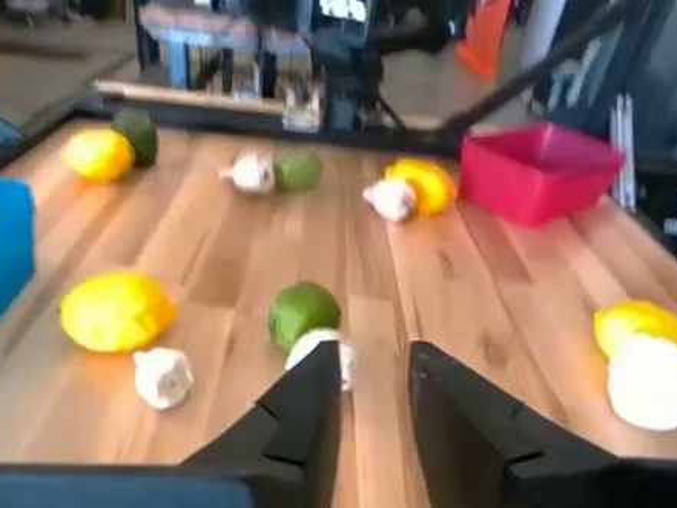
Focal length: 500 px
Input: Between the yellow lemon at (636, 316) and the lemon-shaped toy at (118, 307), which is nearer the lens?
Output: Closer: the lemon-shaped toy
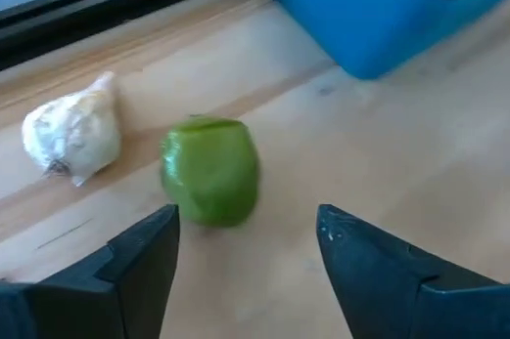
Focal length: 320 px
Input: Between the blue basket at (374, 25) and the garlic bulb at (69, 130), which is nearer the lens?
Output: Closer: the garlic bulb
